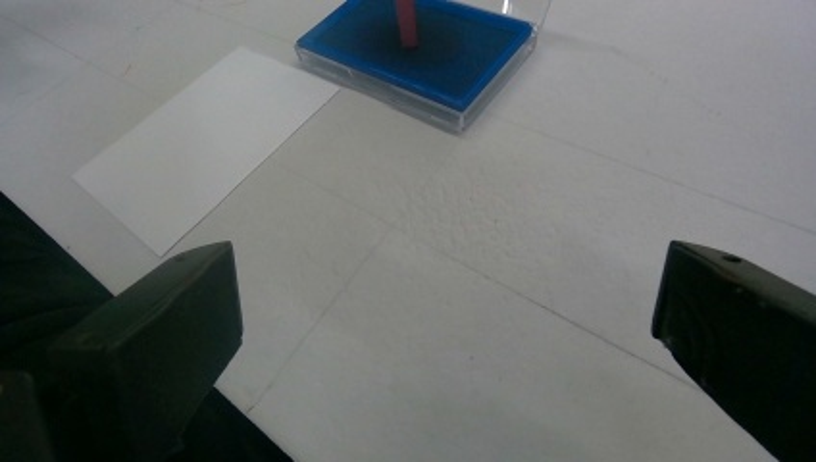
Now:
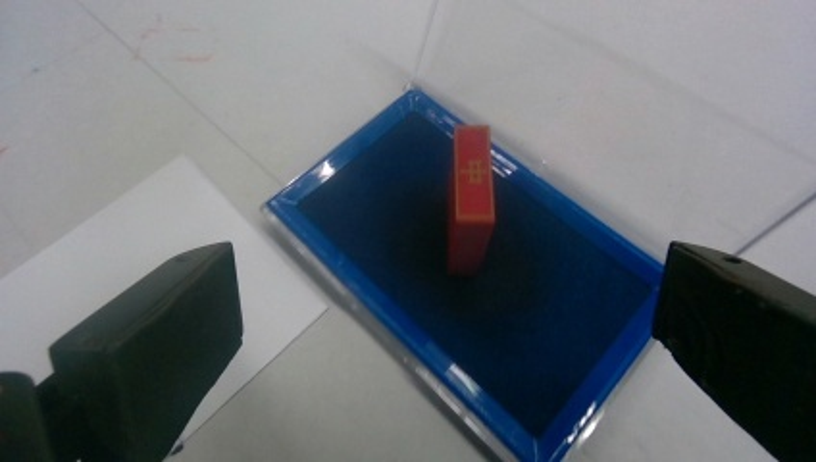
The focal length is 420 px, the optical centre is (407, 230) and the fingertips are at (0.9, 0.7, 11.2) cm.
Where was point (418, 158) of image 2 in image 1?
[377, 8]
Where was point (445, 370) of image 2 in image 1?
[407, 85]
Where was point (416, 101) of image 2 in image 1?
out of view
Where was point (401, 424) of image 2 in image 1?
[383, 123]
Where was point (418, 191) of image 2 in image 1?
[380, 21]
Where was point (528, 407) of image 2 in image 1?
[452, 89]
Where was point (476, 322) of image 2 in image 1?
[421, 65]
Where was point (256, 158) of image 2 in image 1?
[286, 39]
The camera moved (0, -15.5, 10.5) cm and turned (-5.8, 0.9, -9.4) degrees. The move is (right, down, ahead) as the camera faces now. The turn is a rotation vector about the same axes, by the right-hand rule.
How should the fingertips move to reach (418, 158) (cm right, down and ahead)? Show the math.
Match in image 1: (377, 8)
Lens distortion: small
With the camera's turn undone = (377, 8) rotated by (5.8, -0.9, 9.4) degrees = (411, -52)
Parallax in y = -52 − 158 = -210 px
Pixels from centre = -52 − 230 = -282 px
Depth = (focal length × move down − pixels from centre × move ahead) ÷ parallax = (420 × (-15.5) − (-282) × 10.5) ÷ (-210) = (-6510 − (-2961)) ÷ (-210) = -3549 ÷ (-210) = 16.9 cm
Right of the camera = (x − centre x) × depth ÷ focal length = (418 − 407) × 16.9 ÷ 420 = 0.4 cm
Down from the camera = (y − centre y) × depth ÷ focal length = (158 − 230) × 16.9 ÷ 420 = -2.9 cm
Offset = (right, down, depth) − fingertips = (0.4, -2.9, 16.9) − (0.9, 0.7, 11.2) = (-0.5, -3.6, 5.7) cm
Between the fingers? no
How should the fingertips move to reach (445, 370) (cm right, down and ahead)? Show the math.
Match in image 1: (407, 85)
Lens distortion: small
With the camera's turn undone = (407, 85) rotated by (5.8, -0.9, 9.4) degrees = (429, 37)
Parallax in y = 37 − 370 = -333 px
Pixels from centre = 37 − 230 = -193 px
Depth = (focal length × move down − pixels from centre × move ahead) ÷ parallax = (420 × (-15.5) − (-193) × 10.5) ÷ (-333) = (-6510 − (-2026.5)) ÷ (-333) = -4483.5 ÷ (-333) = 13.5 cm
Right of the camera = (x − centre x) × depth ÷ focal length = (445 − 407) × 13.5 ÷ 420 = 1.2 cm
Down from the camera = (y − centre y) × depth ÷ focal length = (370 − 230) × 13.5 ÷ 420 = 4.5 cm
Offset = (right, down, depth) − fingertips = (1.2, 4.5, 13.5) − (0.9, 0.7, 11.2) = (0.3, 3.8, 2.3) cm
Between the fingers? no
